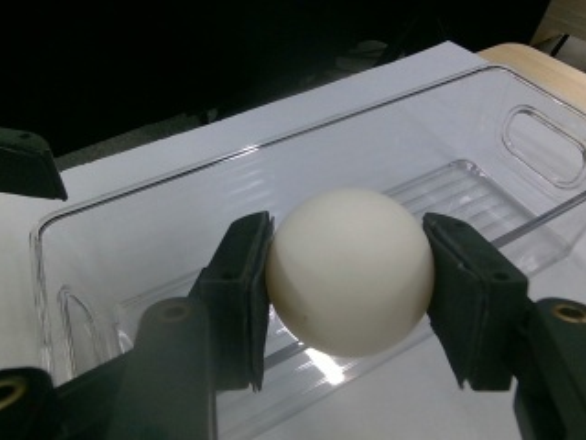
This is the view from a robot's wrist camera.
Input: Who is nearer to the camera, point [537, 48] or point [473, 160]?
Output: Point [473, 160] is nearer the lens.
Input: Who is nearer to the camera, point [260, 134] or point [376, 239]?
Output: Point [376, 239] is nearer the lens.
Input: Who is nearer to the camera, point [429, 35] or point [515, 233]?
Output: Point [515, 233] is nearer the lens.
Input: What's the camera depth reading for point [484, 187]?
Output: Point [484, 187] sits about 10 in away.
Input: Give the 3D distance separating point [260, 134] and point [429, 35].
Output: That's roughly 52 in.
